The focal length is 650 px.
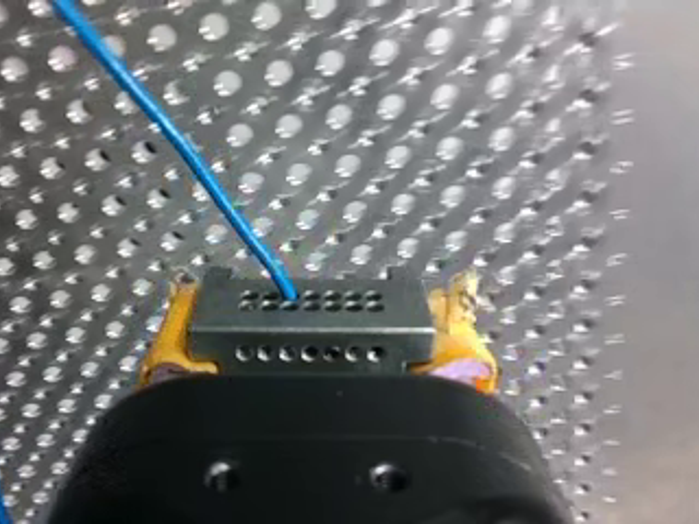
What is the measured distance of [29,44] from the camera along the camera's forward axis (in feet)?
0.80

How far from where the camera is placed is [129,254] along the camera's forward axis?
0.28 metres

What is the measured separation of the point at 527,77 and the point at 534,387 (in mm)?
145

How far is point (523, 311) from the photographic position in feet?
0.96

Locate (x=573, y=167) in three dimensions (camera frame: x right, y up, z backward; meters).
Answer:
(0.087, 0.037, -0.263)

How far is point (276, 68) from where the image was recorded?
9.69 inches

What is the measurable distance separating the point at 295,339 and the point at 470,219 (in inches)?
6.82

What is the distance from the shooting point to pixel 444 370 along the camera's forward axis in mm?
118

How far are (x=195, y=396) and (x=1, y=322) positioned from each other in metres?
0.27

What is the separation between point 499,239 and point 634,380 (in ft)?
0.33

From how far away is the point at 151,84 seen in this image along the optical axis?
250mm

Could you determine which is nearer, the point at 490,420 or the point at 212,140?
the point at 490,420

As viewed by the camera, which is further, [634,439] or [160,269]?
[634,439]

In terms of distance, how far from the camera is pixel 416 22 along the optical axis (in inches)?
9.38

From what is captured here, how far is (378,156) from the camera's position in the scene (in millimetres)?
262

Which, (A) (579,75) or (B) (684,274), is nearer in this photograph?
(A) (579,75)

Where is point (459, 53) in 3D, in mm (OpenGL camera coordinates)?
(40, 76, -243)

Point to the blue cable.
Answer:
(175, 140)

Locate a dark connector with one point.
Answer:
(306, 317)
